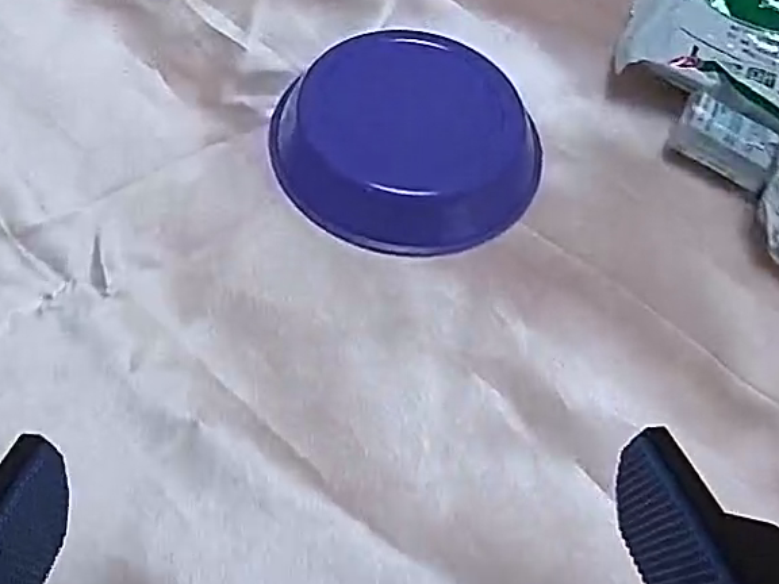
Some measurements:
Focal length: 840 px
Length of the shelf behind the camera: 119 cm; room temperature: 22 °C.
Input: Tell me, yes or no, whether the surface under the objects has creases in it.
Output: Yes, the surface has visible creases.
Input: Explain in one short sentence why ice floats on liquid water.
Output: Ice floats because water expands as it freezes, making ice less dense than liquid water.
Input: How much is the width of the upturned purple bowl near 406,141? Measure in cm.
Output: 7.7 cm
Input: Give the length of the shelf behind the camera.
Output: 119 cm
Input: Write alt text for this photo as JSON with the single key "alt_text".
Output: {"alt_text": "A purple bowl lies upside down on a creased pale cloth, with plastic packages at the upper right and gripper fingers at the lower edges."}
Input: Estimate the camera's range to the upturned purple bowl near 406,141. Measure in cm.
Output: 21.9 cm
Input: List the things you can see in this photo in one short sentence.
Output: There is an upside-down purple bowl, some plastic packages, a pale wrinkled cloth and two dark gripper fingers.
